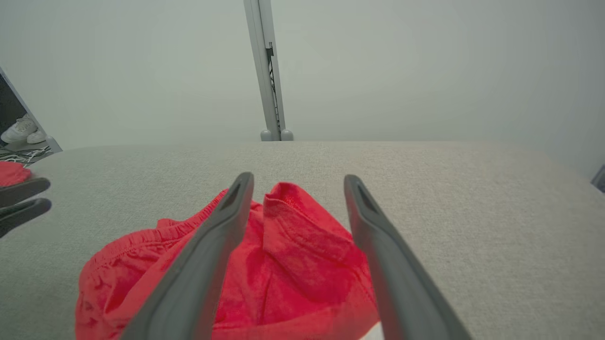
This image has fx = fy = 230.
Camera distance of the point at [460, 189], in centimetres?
29.0 centimetres.
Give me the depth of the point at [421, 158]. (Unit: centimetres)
35.8 centimetres.
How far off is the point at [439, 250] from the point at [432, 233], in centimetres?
2.1 centimetres.
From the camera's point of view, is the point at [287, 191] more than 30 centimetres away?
No.
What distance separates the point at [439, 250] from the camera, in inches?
8.7 inches.
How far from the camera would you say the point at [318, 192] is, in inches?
11.8 inches.
